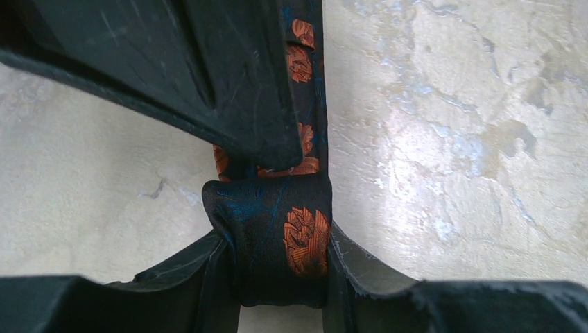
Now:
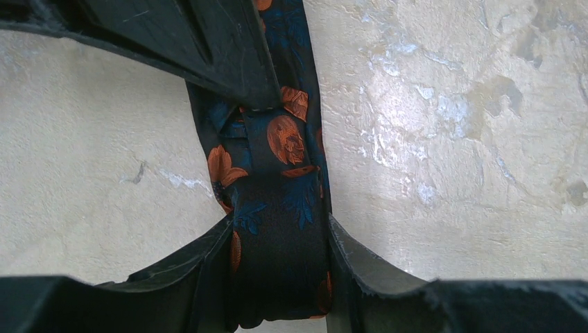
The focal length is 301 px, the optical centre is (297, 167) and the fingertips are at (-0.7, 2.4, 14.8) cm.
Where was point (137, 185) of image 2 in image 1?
[154, 200]
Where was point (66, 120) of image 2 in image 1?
[97, 134]
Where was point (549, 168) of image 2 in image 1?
[569, 213]
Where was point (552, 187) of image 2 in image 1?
[575, 232]
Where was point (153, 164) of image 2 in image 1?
[173, 181]
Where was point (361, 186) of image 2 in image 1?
[377, 217]
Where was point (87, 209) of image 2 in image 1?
[102, 221]
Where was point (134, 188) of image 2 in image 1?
[151, 203]
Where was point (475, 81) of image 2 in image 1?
[489, 123]
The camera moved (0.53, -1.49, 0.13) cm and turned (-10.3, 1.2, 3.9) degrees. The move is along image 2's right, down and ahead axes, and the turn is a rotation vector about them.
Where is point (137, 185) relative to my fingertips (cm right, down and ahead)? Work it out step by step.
Match in image 1: (154, 200)
Lens distortion: small
Without the rotation = (154, 200) rotated by (10.3, -1.2, -3.9) degrees = (148, 156)
Shift in y = 156 - 185 = -29 px
Pixels from centre = 156 - 167 = -11 px
Depth = (focal length * move down - pixels from centre * move ahead) / shift = (301 * (-1.49) - (-11) * 0.13) / (-29) = (-448.49 - (-1.43)) / (-29) = -447.06 / (-29) = 15.4 cm
Right of the camera = (x - centre x) * depth / focal length = (137 - 297) * 15.4 / 301 = -8.2 cm
Down from the camera = (y - centre y) * depth / focal length = (185 - 167) * 15.4 / 301 = 0.9 cm
From the fingertips = (right, down, depth) - fingertips = (-8.2, 0.9, 15.4) - (-0.7, 2.4, 14.8) = (-7.5, -1.5, 0.6) cm
Would the fingertips close on that exact spot? no
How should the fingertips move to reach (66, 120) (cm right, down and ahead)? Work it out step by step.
Match in image 1: (97, 134)
Lens distortion: small
Without the rotation = (97, 134) rotated by (10.3, -1.2, -3.9) degrees = (77, 91)
Shift in y = 91 - 120 = -29 px
Pixels from centre = 91 - 167 = -76 px
Depth = (focal length * move down - pixels from centre * move ahead) / shift = (301 * (-1.49) - (-76) * 0.13) / (-29) = (-448.49 - (-9.88)) / (-29) = -438.61 / (-29) = 15.1 cm
Right of the camera ~ -11.8 cm
Down from the camera ~ -2.4 cm
From the fingertips = (right, down, depth) - fingertips = (-11.8, -2.4, 15.1) - (-0.7, 2.4, 14.8) = (-11.1, -4.8, 0.3) cm
Would the fingertips close on that exact spot? no
